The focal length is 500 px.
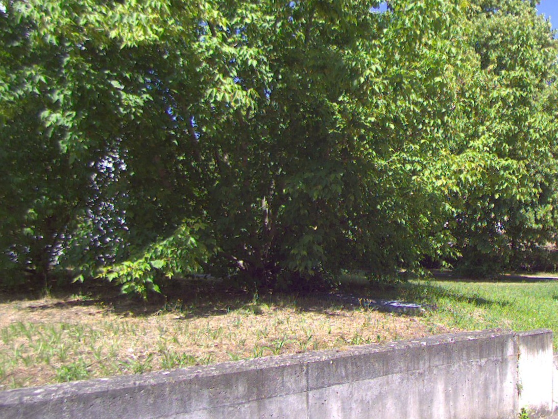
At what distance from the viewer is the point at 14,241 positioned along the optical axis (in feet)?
23.2

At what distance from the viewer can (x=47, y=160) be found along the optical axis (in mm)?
7211

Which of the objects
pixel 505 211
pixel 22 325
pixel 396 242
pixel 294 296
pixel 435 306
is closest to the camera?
pixel 22 325

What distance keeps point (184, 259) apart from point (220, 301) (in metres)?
0.93

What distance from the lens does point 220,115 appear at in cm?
520

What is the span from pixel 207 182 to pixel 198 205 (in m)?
2.41

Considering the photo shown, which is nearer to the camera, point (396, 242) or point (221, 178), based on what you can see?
point (221, 178)

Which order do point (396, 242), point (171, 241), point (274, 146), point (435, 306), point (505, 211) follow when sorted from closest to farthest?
point (171, 241)
point (435, 306)
point (274, 146)
point (396, 242)
point (505, 211)

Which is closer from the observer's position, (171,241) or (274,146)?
(171,241)

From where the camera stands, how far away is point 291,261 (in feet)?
19.4

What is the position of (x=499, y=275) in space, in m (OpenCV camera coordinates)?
(9.55, 2.72, 20.77)

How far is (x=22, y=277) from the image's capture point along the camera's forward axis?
8.15 meters

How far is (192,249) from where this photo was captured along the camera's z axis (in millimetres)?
5292

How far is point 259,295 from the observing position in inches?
259

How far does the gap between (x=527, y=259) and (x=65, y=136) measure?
2820cm

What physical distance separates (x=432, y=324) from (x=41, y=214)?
17.8 ft

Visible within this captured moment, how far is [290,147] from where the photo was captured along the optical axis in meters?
6.54

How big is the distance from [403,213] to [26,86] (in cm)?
525

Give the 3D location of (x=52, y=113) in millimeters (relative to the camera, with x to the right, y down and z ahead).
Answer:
(-2054, -837, 4990)

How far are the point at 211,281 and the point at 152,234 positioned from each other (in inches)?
104

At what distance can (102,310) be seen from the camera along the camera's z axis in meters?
5.22

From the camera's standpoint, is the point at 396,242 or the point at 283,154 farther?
the point at 396,242

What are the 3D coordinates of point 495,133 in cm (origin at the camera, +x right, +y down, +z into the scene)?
(317, -108, 715)
